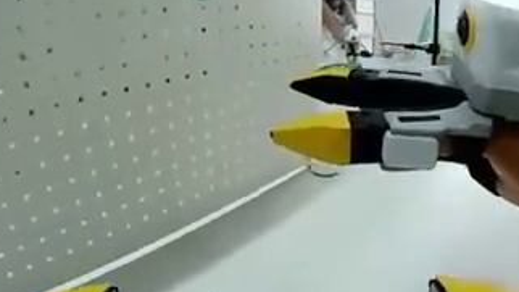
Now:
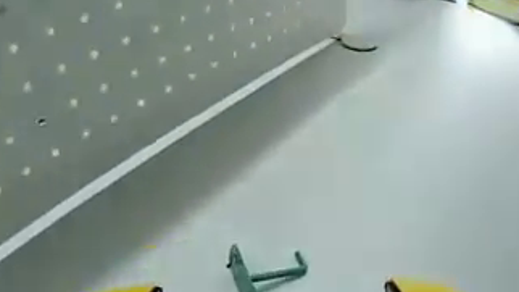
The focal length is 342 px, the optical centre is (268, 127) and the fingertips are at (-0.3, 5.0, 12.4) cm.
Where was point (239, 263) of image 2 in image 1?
out of view
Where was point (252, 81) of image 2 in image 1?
[241, 195]
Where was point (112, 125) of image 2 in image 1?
[111, 219]
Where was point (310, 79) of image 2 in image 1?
[283, 198]
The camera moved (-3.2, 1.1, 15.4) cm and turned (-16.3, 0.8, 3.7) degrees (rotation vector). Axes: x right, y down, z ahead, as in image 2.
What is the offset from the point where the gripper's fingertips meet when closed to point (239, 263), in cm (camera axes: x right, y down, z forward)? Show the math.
Match in image 1: out of view, so can't triangulate
Estimated depth ≈ 17.4 cm
Right of the camera ≈ -1.5 cm
Down from the camera ≈ 7.4 cm
From the fingertips = (right, down, depth) − fingertips = (-1.5, 7.4, 17.4) − (-0.3, 5.0, 12.4) = (-1.2, 2.4, 5.0) cm
Between the fingers? no
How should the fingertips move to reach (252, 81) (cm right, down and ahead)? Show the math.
Match in image 1: (241, 195)
Lens distortion: too large to triangulate
Estimated depth ≈ 34.7 cm
Right of the camera = (x − centre x) × depth ÷ focal length = (252 − 268) × 34.7 ÷ 342 = -1.6 cm
Down from the camera = (y − centre y) × depth ÷ focal length = (81 − 127) × 34.7 ÷ 342 = -4.7 cm
From the fingertips = (right, down, depth) − fingertips = (-1.6, -4.7, 34.7) − (-0.3, 5.0, 12.4) = (-1.3, -9.7, 22.3) cm
Between the fingers? no
